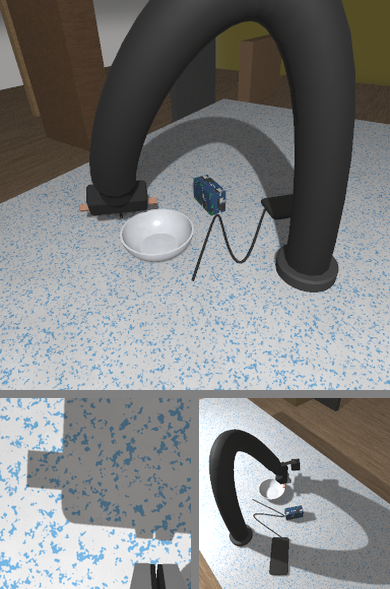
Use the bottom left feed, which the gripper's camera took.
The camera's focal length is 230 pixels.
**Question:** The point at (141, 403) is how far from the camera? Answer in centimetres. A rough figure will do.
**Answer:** 12 cm

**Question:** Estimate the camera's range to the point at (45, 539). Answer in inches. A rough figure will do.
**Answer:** 5 in

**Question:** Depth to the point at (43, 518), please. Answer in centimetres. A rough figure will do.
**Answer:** 13 cm

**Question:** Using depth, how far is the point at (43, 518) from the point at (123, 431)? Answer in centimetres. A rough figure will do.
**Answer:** 6 cm

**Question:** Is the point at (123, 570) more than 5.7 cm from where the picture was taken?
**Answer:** Yes

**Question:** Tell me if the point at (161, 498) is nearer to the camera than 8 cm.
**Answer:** No

